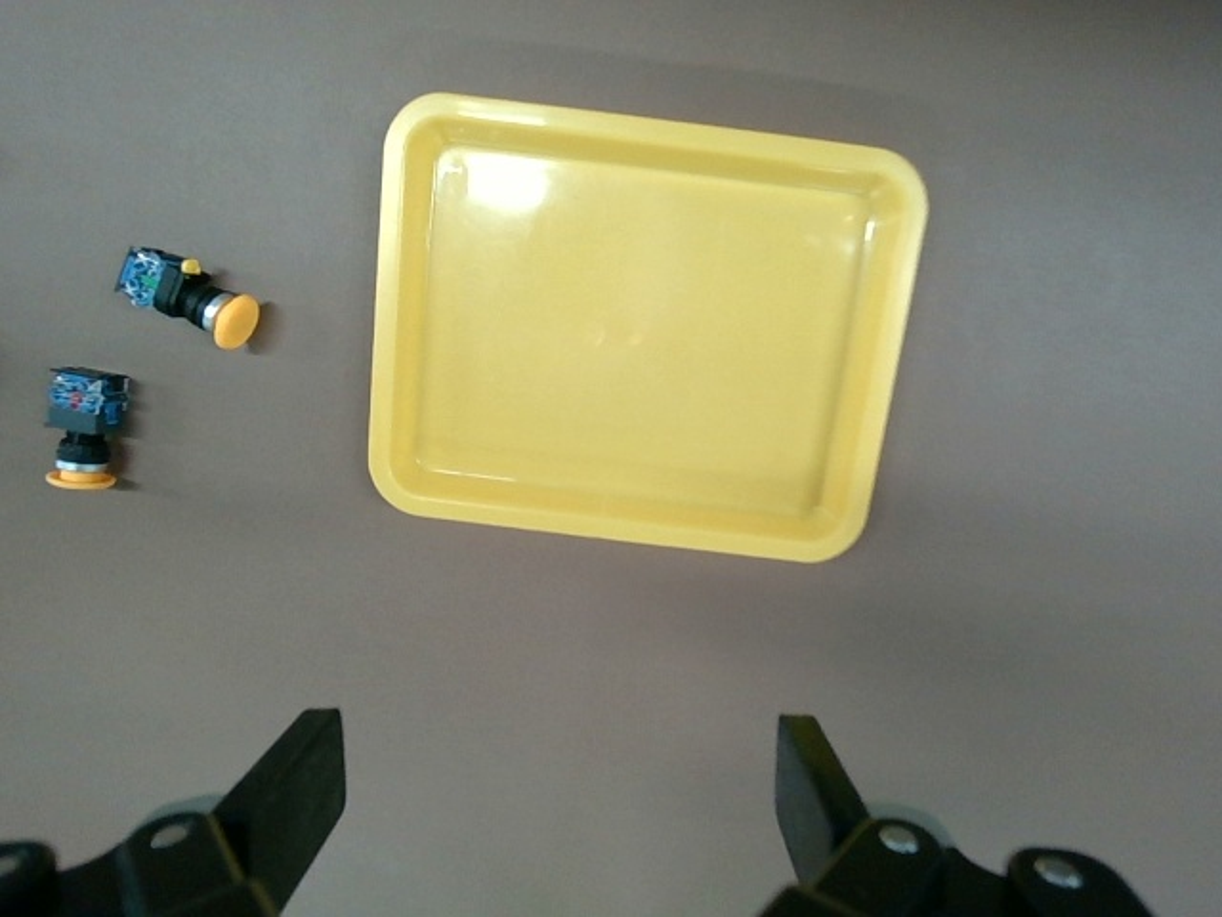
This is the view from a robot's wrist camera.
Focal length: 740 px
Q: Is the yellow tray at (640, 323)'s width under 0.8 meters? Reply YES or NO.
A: YES
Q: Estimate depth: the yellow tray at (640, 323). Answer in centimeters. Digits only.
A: 49.3
